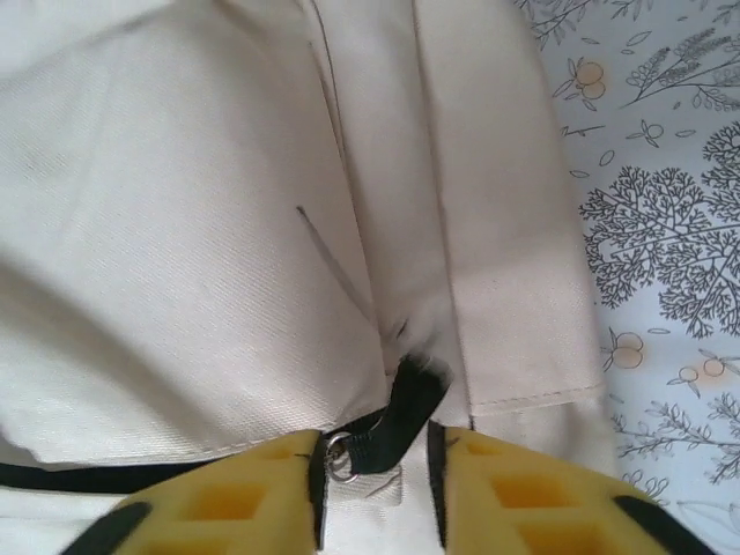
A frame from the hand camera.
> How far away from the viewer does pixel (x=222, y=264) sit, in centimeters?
Close to 13 centimeters.
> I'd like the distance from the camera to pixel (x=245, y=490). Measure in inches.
The camera is 3 inches from pixel (x=245, y=490).
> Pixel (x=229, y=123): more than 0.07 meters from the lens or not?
Yes
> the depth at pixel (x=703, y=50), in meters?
I'd estimate 0.18 meters.
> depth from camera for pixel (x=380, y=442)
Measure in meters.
Around 0.14 meters.
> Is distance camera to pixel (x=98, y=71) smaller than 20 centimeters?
Yes
